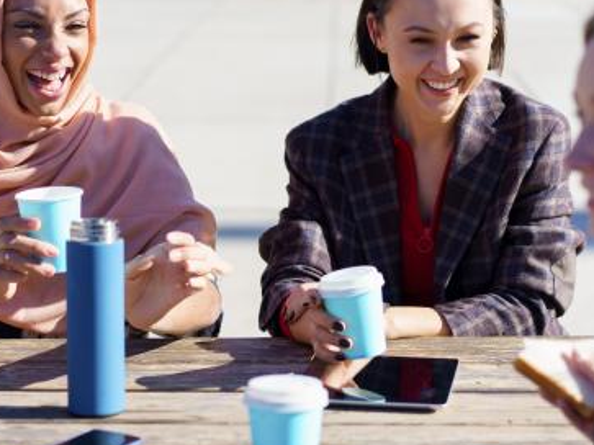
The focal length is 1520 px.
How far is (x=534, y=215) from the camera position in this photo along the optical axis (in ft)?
10.6

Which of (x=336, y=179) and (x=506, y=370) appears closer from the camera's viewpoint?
(x=506, y=370)

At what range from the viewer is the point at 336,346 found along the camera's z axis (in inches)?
104

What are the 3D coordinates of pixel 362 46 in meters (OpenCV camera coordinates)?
(0.15, -0.40, 3.46)

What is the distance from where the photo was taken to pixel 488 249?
3232 mm

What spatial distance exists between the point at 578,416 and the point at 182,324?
115 centimetres

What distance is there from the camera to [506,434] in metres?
2.45

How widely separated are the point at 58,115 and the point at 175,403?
3.18 feet

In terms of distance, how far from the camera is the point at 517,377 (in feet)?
9.03

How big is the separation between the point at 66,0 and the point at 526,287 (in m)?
1.14

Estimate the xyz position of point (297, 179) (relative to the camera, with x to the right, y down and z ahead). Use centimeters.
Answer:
(0, -10, 337)

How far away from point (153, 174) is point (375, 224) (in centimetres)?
50

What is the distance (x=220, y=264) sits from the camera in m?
2.97

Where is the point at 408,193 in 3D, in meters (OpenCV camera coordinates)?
(0.24, -0.06, 3.31)

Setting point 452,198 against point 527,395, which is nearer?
point 527,395

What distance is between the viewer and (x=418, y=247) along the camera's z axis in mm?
3287

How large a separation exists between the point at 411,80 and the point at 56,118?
2.57ft

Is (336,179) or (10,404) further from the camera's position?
(336,179)

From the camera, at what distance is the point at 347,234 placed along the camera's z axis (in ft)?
10.9

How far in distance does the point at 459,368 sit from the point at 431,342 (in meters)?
0.18

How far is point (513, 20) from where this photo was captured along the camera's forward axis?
14.3 m
